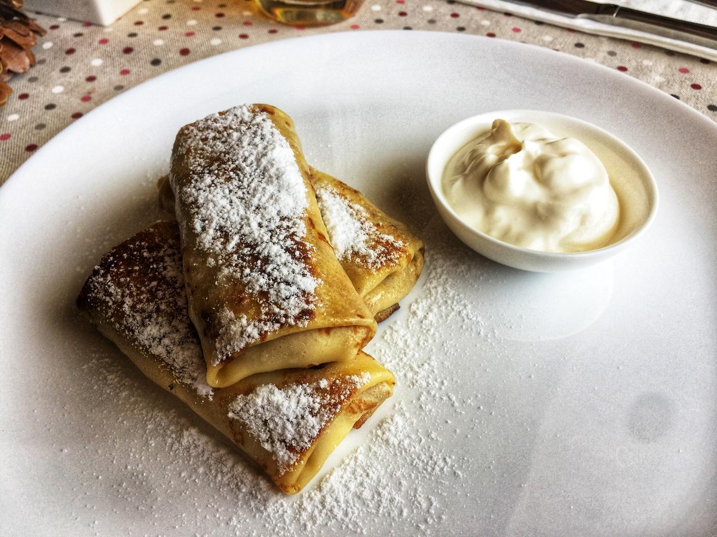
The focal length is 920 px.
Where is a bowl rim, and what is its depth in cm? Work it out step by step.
Position in the image: (520, 250)
Opposite edges: (426, 164), (656, 209)
Apparent size = sqrt((656 - 426)**2 + (209 - 164)**2) = 234 px
Real size ~ 8.4 cm
Depth = focal length * real size / apparent size = 920 * 8.4 / 234 = 33.0 cm
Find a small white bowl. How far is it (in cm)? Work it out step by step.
Position in the image: (591, 136)
Opposite edges: (426, 175), (656, 200)
Apparent size = sqrt((656 - 426)**2 + (200 - 175)**2) = 231 px
Real size ~ 8.4 cm
Depth = focal length * real size / apparent size = 920 * 8.4 / 231 = 33.5 cm
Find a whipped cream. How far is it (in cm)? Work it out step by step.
Position in the image: (533, 189)
Opposite edges: (448, 161), (619, 218)
Apparent size = sqrt((619 - 448)**2 + (218 - 161)**2) = 180 px
Real size ~ 6.2 cm
Depth = focal length * real size / apparent size = 920 * 6.2 / 180 = 31.7 cm
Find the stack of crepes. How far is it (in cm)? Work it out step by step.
Position in the image: (258, 290)
Opposite edges: (209, 116), (309, 480)
Apparent size = sqrt((309 - 209)**2 + (480 - 116)**2) = 377 px
Real size ~ 12.0 cm
Depth = focal length * real size / apparent size = 920 * 12.0 / 377 = 29.3 cm
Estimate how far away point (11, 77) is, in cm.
42.1
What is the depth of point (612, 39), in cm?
43.5
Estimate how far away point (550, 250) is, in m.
0.312
